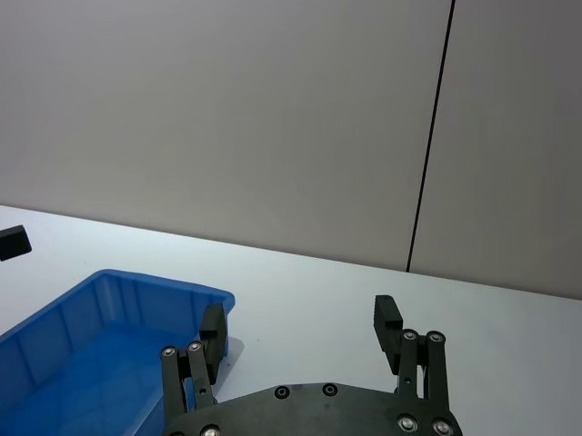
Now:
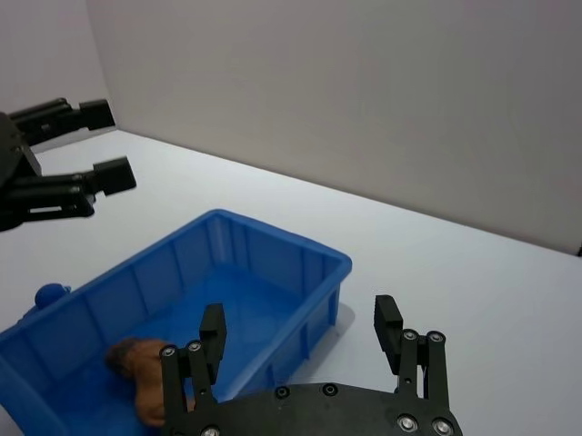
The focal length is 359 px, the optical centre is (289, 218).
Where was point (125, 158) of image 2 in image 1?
[20, 227]
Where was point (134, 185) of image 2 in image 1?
[29, 250]
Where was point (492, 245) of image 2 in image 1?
[347, 271]
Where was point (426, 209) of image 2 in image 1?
[295, 249]
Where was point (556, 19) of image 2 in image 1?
[358, 105]
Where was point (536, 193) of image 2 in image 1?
[370, 227]
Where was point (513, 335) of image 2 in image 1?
[365, 336]
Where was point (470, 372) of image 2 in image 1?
[337, 370]
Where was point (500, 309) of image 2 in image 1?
[355, 318]
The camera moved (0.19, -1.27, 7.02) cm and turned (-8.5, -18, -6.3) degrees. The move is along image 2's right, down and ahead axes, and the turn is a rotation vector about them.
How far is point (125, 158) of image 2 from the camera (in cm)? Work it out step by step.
Match in image 1: (20, 227)
Lens distortion: small
Corrected for the turn = (20, 227) rotated by (8.5, 18, 6.3) degrees = (168, 156)
Disparity in x = 168 − 125 = 43 px
Pixels from centre = 168 − 289 = -121 px
Depth = (focal length × move right − pixels from centre × move ahead) / disparity = (359 × 0.19 − (-121) × 7.02) / 43 = (68.21 − (-849.42)) / 43 = 917.63 / 43 = 21.3 cm
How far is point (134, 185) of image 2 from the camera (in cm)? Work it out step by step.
Match in image 1: (29, 250)
Lens distortion: small
Corrected for the turn = (29, 250) rotated by (8.5, 18, 6.3) degrees = (174, 177)
Disparity in x = 174 − 134 = 40 px
Pixels from centre = 174 − 289 = -115 px
Depth = (focal length × move right − pixels from centre × move ahead) / disparity = (359 × 0.19 − (-115) × 7.02) / 40 = (68.21 − (-807.3)) / 40 = 875.51 / 40 = 21.9 cm
